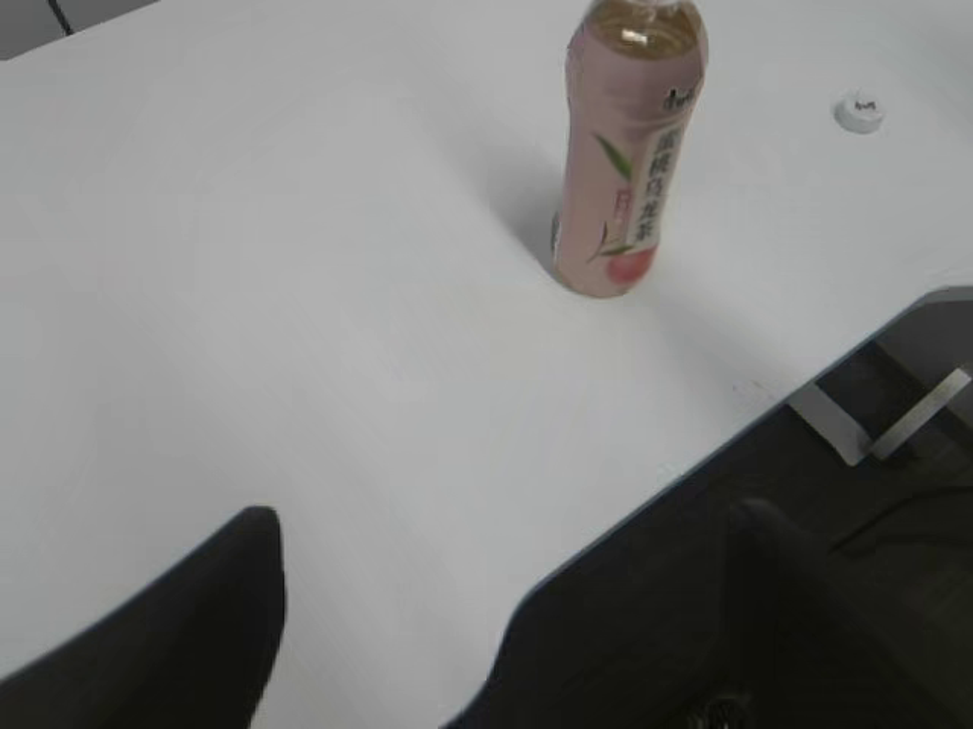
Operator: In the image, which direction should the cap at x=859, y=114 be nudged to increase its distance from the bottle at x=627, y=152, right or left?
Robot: right
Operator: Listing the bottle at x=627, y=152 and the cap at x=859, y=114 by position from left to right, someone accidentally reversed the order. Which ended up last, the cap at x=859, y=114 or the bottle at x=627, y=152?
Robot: the bottle
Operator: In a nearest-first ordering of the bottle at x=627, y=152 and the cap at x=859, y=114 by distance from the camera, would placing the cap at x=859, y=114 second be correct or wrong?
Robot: correct
